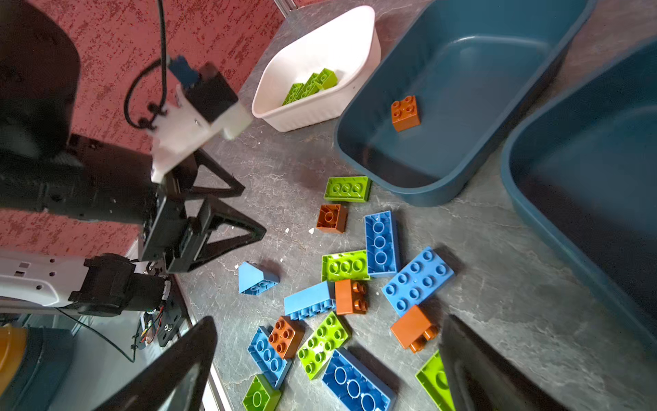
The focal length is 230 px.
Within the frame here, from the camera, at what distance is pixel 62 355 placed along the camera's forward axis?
58.3cm

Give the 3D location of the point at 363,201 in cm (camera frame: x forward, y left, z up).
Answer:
(30.9, -5.2, -0.3)

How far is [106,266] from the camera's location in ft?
1.225

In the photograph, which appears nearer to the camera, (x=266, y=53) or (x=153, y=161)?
(x=153, y=161)

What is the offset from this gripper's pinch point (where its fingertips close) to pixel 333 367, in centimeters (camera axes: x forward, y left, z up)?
(13.9, -1.1, -10.9)

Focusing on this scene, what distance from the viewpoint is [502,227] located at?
0.216 meters

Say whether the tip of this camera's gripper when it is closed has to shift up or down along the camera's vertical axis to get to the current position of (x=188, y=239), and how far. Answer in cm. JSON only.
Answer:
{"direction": "up", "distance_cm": 2.1}

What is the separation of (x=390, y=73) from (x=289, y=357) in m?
0.356

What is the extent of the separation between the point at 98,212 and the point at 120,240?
0.664 m

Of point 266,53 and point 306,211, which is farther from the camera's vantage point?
point 266,53

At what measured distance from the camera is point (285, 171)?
0.424 metres

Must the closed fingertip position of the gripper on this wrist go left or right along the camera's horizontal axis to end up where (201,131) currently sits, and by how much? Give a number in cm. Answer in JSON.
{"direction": "left", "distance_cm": 9.4}

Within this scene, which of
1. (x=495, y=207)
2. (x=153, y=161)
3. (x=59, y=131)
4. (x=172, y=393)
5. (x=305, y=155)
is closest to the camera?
(x=172, y=393)

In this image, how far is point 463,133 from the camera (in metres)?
0.266

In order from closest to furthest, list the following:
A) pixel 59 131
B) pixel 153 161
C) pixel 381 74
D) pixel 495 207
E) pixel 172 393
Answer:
pixel 172 393, pixel 59 131, pixel 153 161, pixel 495 207, pixel 381 74

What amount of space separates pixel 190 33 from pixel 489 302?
81.0 cm

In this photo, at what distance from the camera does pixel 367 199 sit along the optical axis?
0.306 m

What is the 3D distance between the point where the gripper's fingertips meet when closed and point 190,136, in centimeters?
16.3

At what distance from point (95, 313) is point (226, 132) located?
0.399 metres

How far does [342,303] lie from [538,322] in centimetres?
16.1

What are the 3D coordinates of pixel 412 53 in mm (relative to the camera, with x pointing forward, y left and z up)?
(306, -117, 182)

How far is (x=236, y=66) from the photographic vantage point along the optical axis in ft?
2.313

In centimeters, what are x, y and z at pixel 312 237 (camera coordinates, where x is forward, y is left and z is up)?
(33.4, 1.7, -5.1)

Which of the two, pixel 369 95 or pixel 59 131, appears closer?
pixel 59 131

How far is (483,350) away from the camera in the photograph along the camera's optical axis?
74 mm

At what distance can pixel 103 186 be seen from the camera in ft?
0.543

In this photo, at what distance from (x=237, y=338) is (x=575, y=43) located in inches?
20.83
